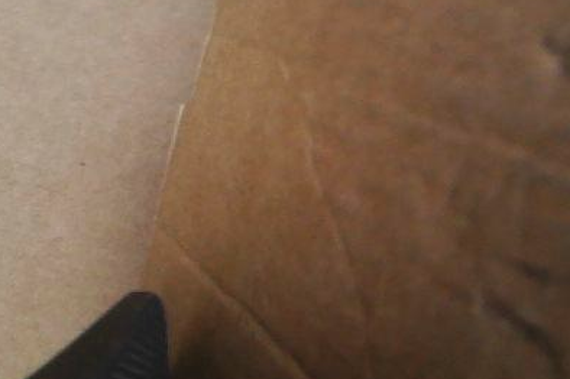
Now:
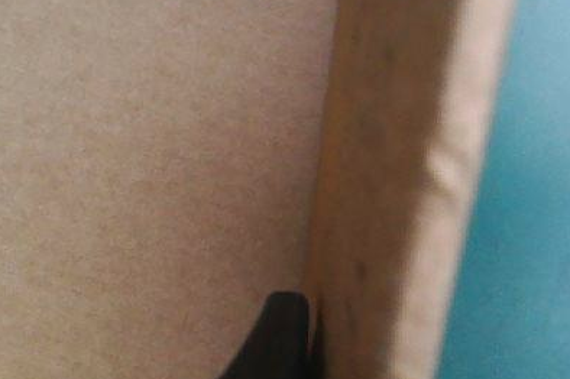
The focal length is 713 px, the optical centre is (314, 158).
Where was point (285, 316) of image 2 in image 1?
on the gripper
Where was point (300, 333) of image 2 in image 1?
on the gripper
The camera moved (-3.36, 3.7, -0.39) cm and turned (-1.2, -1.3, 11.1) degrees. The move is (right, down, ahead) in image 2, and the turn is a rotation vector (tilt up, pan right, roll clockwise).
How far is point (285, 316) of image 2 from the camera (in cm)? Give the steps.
Match in image 1: it moves with the camera, so can't triangulate
Depth by eye ≈ 10.8 cm
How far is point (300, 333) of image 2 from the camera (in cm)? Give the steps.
Match in image 1: it moves with the camera, so can't triangulate
Depth by eye ≈ 10.3 cm
